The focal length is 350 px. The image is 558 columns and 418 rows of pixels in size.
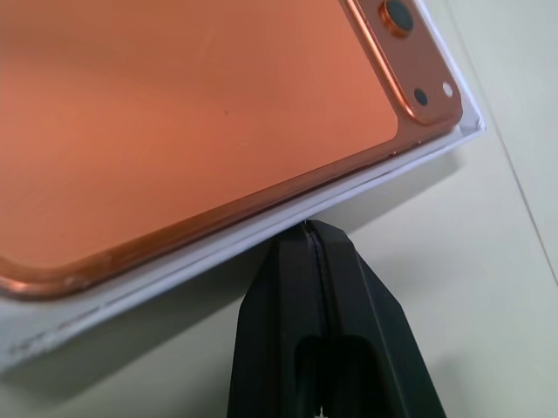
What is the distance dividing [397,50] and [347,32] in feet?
0.073

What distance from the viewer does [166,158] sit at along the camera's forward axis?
0.236 ft

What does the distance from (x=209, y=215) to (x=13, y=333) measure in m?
0.044

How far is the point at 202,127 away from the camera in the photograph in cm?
7.8

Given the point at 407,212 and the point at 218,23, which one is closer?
the point at 218,23

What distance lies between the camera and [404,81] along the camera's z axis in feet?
0.400

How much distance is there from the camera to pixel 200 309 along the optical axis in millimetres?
84

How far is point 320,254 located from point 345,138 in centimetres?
4.1

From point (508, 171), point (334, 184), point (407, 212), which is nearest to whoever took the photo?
point (334, 184)

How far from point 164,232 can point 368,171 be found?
0.203 feet

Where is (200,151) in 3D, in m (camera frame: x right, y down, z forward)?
(-0.016, -0.013, 0.076)

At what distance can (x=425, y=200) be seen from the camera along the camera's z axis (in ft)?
0.459

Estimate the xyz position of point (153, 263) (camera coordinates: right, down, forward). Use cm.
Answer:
(-2.4, 1.1, 6.8)

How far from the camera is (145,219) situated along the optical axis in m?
0.067

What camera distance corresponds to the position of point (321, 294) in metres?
0.066

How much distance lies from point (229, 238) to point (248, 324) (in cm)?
2.0

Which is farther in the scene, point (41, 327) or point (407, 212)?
point (407, 212)

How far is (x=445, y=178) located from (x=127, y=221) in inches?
5.39

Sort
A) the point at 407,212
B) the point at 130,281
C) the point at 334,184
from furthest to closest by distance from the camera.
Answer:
the point at 407,212, the point at 334,184, the point at 130,281

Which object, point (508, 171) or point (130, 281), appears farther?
point (508, 171)

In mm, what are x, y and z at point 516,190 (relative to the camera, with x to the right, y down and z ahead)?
(134, -10, 188)

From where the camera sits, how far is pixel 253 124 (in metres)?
0.083

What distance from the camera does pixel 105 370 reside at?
0.243ft
